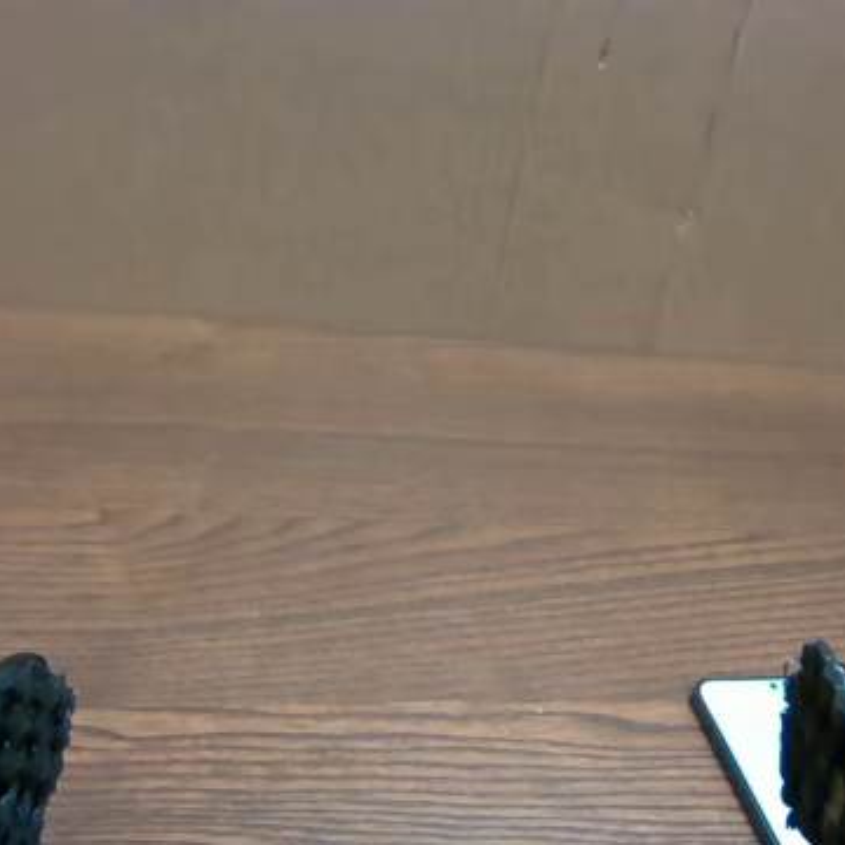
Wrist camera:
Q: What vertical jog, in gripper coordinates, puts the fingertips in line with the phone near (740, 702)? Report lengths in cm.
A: 17.6 down
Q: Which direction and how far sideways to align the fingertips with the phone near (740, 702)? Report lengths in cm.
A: 13.1 to the right
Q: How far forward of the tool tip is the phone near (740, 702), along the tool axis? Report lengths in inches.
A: 6.6
